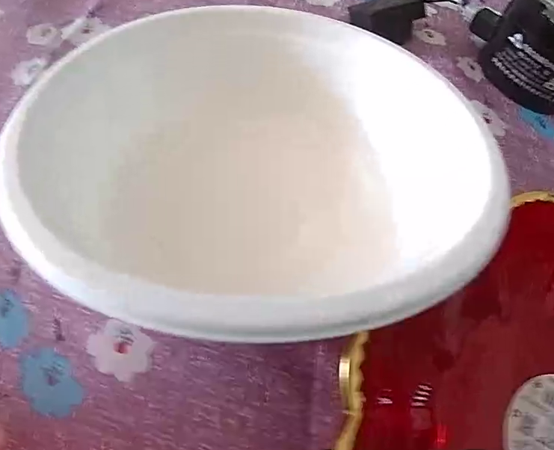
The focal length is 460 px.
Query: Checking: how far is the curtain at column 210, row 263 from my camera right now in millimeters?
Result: This image doesn't seem to have a curtain in it.
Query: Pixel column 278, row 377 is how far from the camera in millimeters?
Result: 127 millimetres
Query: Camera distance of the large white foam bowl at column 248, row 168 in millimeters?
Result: 146 millimetres
